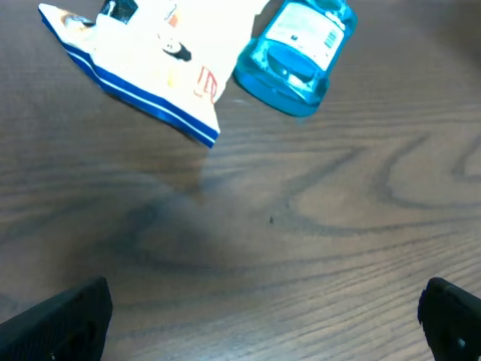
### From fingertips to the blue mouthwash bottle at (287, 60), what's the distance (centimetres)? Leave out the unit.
21.1

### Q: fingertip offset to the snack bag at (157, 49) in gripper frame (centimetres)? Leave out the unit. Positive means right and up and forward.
-6.7, 5.7, 14.9

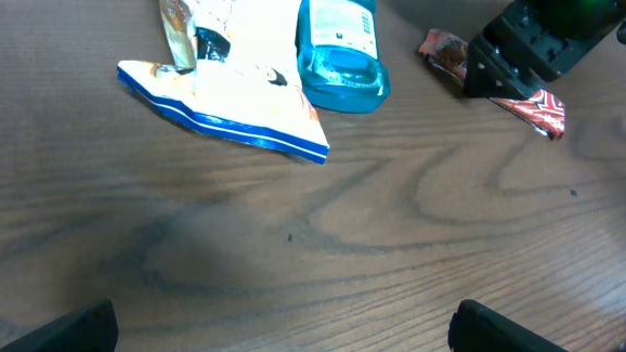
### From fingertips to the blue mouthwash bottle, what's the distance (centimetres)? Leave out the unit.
21.4

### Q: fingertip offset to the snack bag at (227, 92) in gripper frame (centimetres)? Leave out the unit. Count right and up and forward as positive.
-3.3, 3.4, 15.1

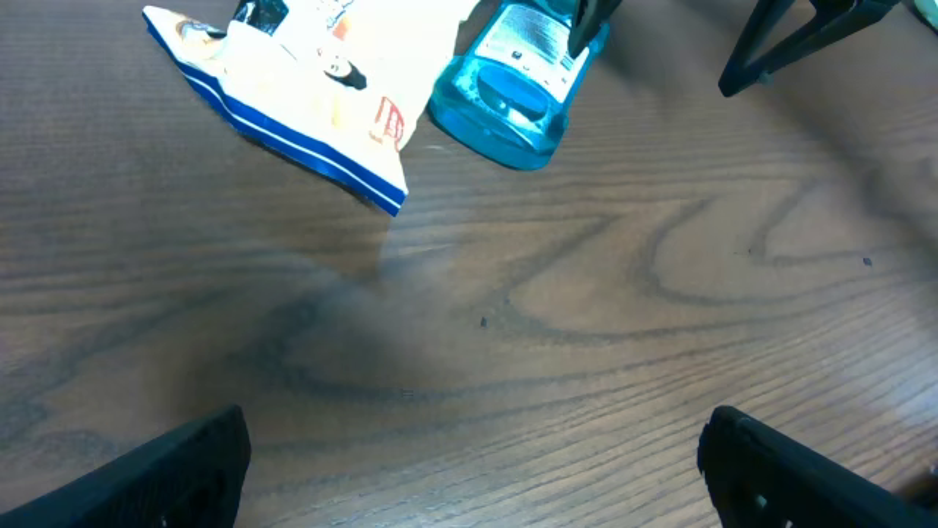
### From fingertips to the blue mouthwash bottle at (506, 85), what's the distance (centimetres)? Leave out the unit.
21.2

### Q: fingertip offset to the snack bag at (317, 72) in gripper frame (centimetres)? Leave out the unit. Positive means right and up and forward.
-6.7, 5.7, 15.0

